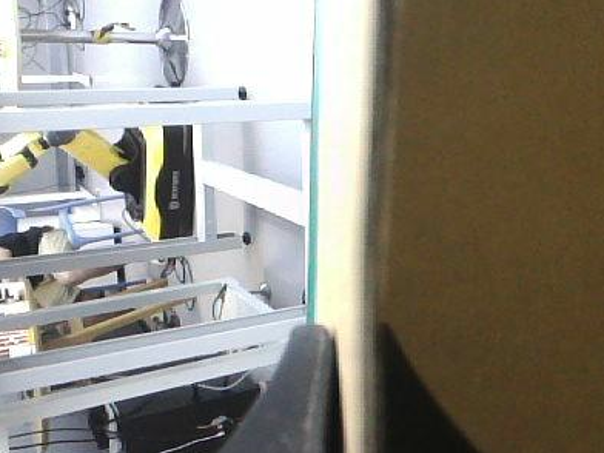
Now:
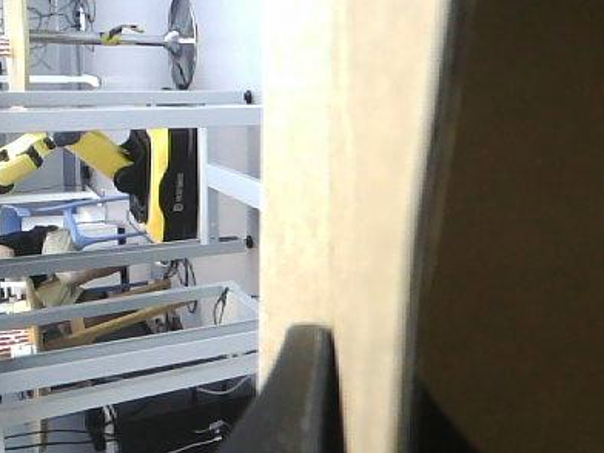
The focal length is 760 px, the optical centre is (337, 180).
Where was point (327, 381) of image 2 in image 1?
on the gripper
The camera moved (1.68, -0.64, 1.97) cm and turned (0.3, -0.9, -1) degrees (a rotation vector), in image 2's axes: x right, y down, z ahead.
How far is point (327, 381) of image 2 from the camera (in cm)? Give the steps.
In image 1: it moves with the camera, so can't triangulate
Estimated depth ≈ 9.8 cm
